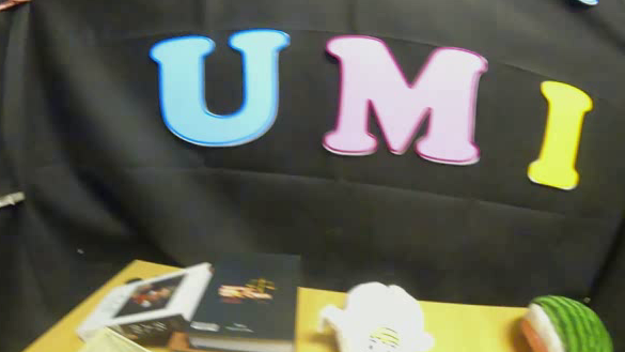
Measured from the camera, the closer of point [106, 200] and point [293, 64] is point [293, 64].
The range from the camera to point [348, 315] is 19.6 inches.
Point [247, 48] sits 28.8 inches from the camera.
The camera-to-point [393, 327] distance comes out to 18.3 inches.
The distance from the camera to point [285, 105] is 30.0 inches.
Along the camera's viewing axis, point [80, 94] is 30.0 inches out.
